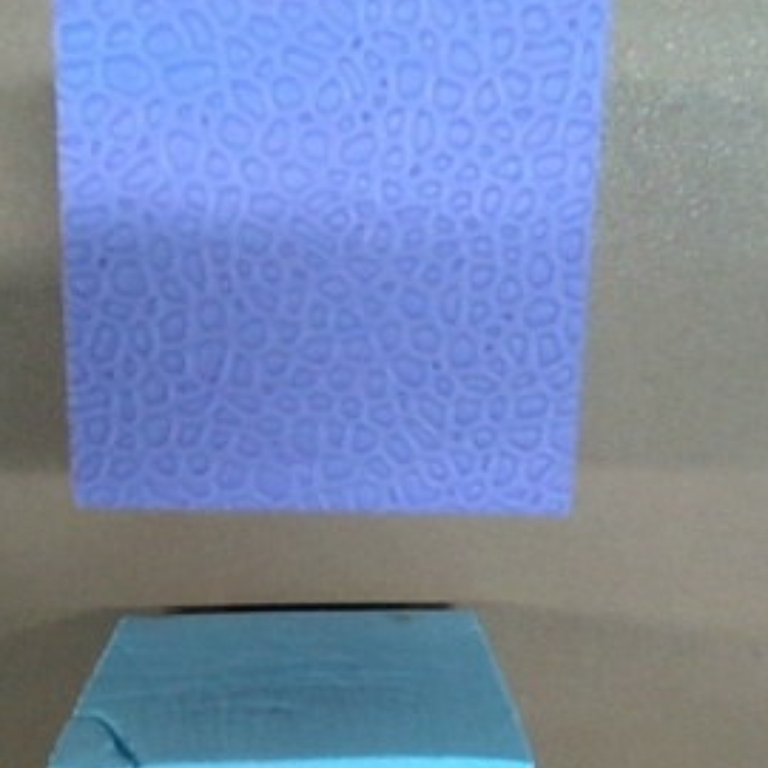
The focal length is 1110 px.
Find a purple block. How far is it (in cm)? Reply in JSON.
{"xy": [328, 177], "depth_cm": 11.4}
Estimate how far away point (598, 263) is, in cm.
17.9
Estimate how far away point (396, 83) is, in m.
0.112
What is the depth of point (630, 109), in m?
0.173
